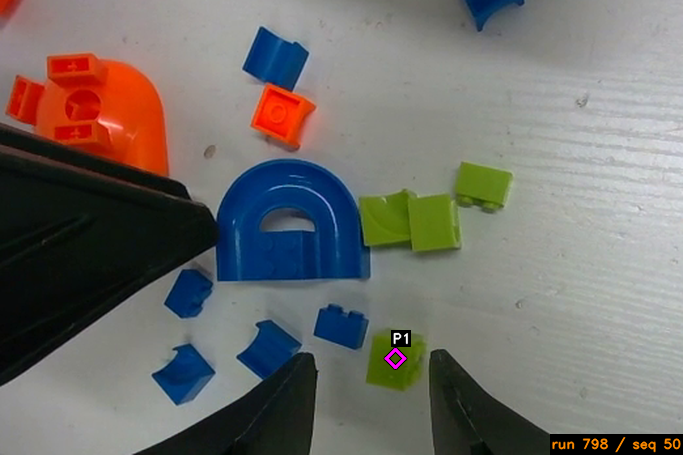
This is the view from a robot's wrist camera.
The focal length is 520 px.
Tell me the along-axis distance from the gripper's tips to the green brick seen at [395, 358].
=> 7 mm ahead.
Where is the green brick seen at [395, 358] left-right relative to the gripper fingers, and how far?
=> About 7 mm right.
